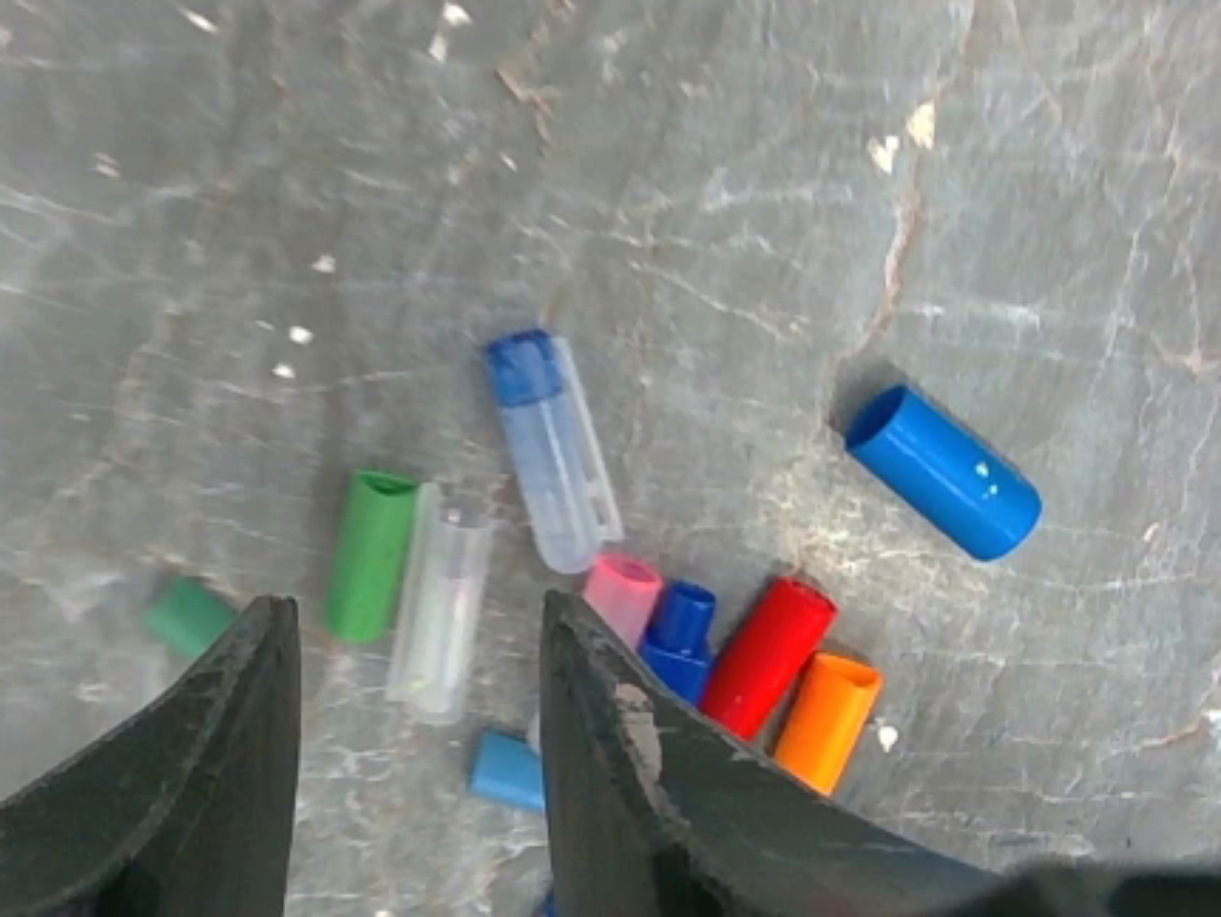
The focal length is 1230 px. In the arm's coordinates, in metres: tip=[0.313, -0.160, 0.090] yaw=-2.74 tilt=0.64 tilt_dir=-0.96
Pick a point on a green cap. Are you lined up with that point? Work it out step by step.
Green cap: pixel (376, 526)
Spot straight below the gripper: (487, 461)
Error right in the image ≈ -0.020 m
Error up in the image ≈ -0.010 m
Image right, in the arm's axes = (cos(yaw), sin(yaw)) = (cos(-2.74), sin(-2.74)) = (-0.920, -0.391)
Image up, in the arm's axes = (-sin(yaw), cos(yaw)) = (0.391, -0.920)
Move = error right · image right + error up · image up = -0.020 · (-0.920, -0.391) + (-0.010) · (0.391, -0.920) = (0.014, 0.017) m
Target = tip + move = (0.313, -0.160) + (0.014, 0.017) = (0.327, -0.143) m
Distance to move = √(0.014² + 0.017²) = 0.022 m
Lined up (within 0.02 m)? 0.022 ≥ 0.02, so no
